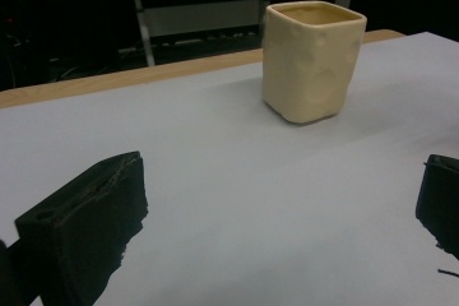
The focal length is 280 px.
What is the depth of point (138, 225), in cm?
8.4
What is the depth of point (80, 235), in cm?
6.0
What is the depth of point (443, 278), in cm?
19.0
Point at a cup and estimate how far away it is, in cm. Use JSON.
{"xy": [314, 29], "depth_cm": 24.4}
